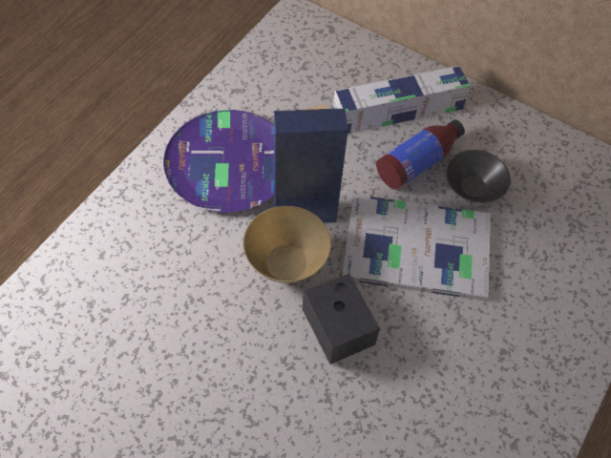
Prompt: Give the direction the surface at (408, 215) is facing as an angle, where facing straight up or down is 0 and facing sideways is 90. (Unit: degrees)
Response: 0

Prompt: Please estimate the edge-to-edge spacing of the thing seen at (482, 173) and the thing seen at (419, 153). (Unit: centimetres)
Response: 1

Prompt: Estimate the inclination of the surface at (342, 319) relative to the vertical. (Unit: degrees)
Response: 90

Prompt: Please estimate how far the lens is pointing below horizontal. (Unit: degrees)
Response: 58

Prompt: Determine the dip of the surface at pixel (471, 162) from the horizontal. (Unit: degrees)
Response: 45

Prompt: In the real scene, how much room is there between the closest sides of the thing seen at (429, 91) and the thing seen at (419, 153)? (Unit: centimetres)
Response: 4

